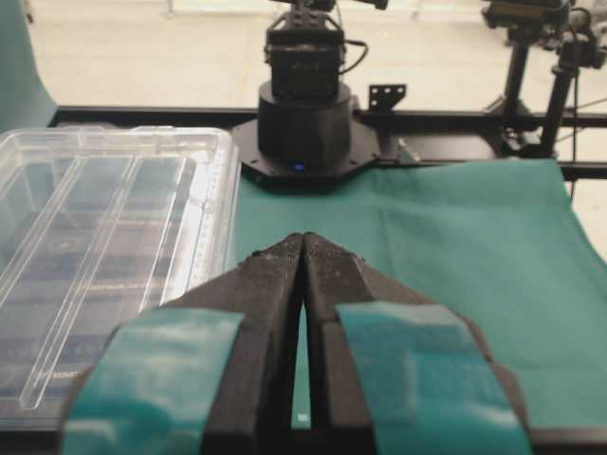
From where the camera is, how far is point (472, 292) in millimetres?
592

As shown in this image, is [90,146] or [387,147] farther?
[387,147]

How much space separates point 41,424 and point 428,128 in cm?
68.0

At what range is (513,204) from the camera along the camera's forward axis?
721mm

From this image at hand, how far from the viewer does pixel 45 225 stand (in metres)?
0.477

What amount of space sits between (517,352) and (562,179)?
1.010 feet

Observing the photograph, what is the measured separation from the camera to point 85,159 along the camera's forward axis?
0.502 meters

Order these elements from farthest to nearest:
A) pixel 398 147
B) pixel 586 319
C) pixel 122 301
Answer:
pixel 398 147, pixel 586 319, pixel 122 301

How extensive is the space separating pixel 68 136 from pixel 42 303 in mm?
158

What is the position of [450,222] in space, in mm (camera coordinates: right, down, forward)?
(182, 3, 701)

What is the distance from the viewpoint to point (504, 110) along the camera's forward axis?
84.8 cm

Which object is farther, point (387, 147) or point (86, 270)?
point (387, 147)

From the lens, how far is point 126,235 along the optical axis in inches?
18.46

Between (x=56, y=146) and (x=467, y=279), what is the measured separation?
15.91 inches

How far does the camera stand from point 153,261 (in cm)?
44.0

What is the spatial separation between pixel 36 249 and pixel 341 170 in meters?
0.397

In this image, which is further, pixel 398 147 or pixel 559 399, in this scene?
pixel 398 147

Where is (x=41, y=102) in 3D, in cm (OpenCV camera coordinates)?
(-36.1, -16.8, 87.6)

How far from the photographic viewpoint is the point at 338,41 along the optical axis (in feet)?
2.221

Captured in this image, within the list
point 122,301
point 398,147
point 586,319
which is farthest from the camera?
point 398,147

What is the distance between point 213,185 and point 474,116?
0.523 metres

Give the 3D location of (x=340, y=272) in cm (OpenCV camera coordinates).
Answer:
(0.9, 1.0, 11.5)

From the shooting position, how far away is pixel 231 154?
1.613 feet
